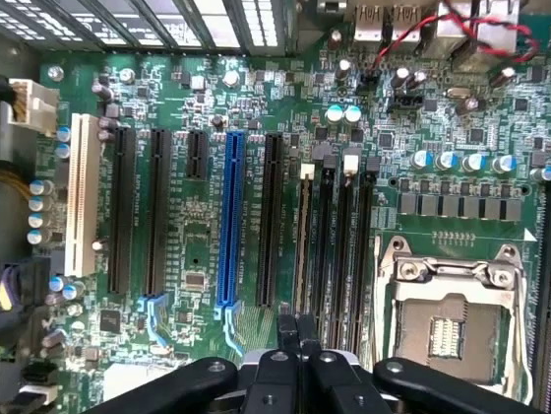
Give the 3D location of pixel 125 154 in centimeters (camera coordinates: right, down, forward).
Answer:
(-8.1, -2.8, 20.6)

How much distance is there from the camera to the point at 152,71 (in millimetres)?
212

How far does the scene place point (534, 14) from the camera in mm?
188

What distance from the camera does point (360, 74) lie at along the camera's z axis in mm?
194

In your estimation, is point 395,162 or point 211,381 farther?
point 395,162

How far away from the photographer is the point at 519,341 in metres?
0.20

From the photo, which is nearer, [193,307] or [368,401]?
[368,401]

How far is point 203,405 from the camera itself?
9.5cm

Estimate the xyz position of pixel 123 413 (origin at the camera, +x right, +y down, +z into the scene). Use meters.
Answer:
(-0.033, 0.044, 0.080)

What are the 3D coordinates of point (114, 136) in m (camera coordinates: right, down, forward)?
(-0.086, -0.037, 0.204)

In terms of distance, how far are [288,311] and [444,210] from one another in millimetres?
96

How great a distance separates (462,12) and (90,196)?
202mm

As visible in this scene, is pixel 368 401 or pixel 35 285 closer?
pixel 368 401

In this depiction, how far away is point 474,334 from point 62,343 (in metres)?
0.23

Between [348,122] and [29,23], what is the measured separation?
0.16m

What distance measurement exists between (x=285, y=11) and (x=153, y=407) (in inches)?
5.97

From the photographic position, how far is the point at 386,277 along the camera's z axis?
0.20 metres

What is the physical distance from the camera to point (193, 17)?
6.73 inches

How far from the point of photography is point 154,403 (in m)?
0.09

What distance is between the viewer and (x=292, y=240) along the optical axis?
206 millimetres

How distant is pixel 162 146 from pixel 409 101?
0.422ft
